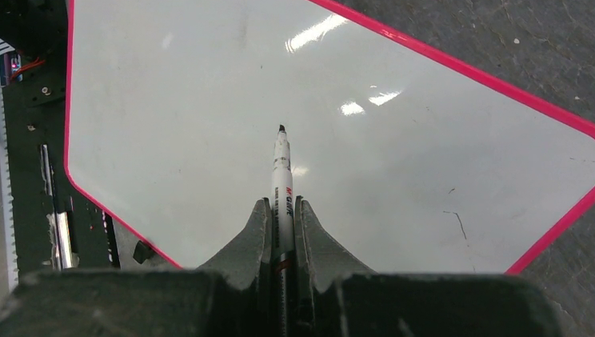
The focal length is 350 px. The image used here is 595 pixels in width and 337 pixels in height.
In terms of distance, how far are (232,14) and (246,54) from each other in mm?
29

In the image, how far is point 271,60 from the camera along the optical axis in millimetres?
242

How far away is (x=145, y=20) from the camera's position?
0.915 feet

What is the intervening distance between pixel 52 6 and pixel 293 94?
475 mm

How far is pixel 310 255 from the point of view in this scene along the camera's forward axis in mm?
84

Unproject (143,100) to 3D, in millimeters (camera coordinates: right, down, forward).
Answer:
(-140, -62, 309)

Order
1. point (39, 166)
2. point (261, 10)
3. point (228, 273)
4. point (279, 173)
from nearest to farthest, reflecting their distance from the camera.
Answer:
point (228, 273) < point (279, 173) < point (261, 10) < point (39, 166)

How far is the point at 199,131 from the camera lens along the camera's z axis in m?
0.293

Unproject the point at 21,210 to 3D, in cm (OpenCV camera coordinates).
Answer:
(-34.5, 5.3, 42.2)

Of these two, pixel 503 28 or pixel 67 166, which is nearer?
pixel 67 166

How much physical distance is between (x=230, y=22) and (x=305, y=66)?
65 millimetres

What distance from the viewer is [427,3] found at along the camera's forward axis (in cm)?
46.5

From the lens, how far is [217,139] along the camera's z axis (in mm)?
287

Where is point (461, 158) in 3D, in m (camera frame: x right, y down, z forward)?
(0.099, -0.006, 0.212)

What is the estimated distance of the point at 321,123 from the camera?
0.795 ft

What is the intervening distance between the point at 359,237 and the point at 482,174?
0.095 m

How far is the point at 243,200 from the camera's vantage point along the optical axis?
29.7cm

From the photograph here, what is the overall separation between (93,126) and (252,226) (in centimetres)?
32.0

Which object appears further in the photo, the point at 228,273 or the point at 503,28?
the point at 503,28

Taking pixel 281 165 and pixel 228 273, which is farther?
pixel 281 165

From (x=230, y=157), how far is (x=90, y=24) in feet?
0.588

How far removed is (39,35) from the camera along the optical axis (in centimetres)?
44.5

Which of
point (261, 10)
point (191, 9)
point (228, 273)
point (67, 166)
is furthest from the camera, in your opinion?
point (67, 166)
